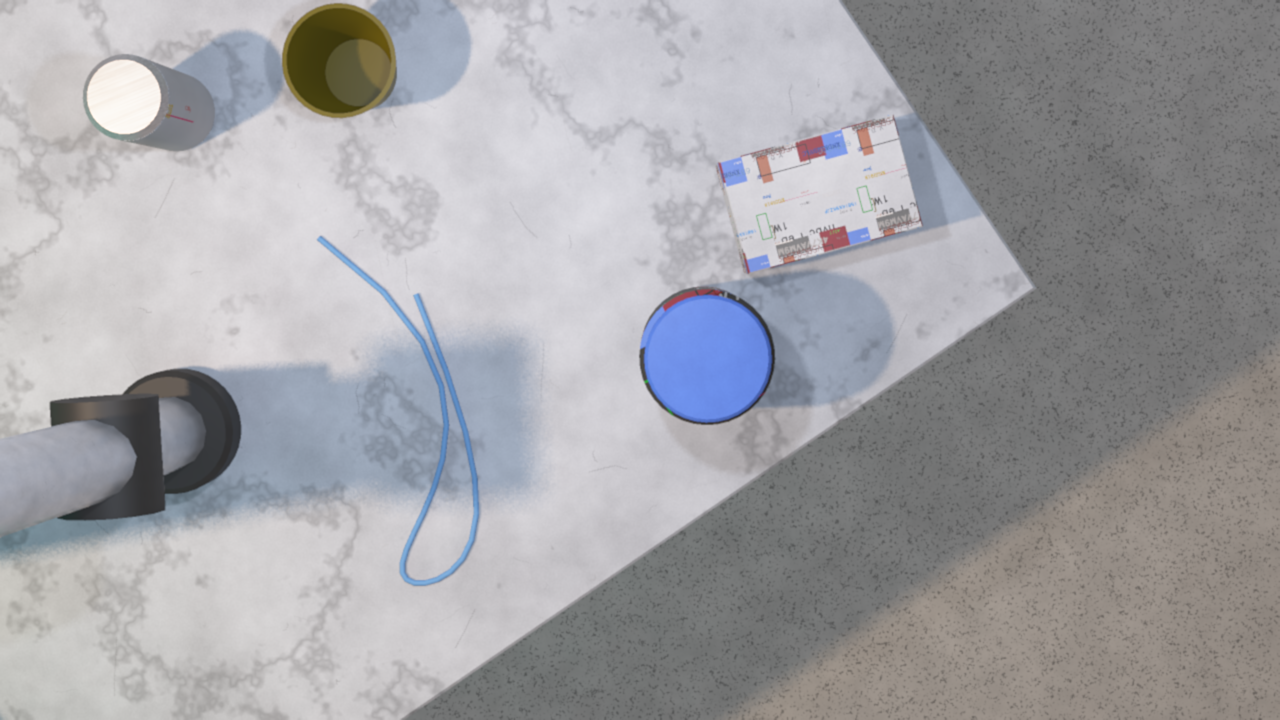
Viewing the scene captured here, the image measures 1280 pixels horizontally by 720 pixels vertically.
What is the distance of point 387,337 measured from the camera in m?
1.333

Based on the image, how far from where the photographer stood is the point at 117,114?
119.2 centimetres

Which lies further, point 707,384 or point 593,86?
point 593,86

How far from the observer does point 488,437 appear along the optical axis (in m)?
1.336

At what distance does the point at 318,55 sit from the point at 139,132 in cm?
15.3

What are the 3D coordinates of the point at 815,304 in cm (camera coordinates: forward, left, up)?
(132.9, -12.0, 3.8)

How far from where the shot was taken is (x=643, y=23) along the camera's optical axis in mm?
1319

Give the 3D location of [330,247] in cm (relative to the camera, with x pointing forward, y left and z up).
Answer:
(132.6, 21.1, 7.7)

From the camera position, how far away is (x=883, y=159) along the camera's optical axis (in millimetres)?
1255

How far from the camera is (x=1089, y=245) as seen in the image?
7.326 ft

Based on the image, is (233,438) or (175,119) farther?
(233,438)

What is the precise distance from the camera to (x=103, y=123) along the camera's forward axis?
1193 millimetres

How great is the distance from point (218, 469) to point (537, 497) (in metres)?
0.216

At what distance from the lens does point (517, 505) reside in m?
1.338

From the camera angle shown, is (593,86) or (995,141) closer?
(593,86)

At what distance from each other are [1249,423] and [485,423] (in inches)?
47.86

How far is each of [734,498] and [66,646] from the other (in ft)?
3.408
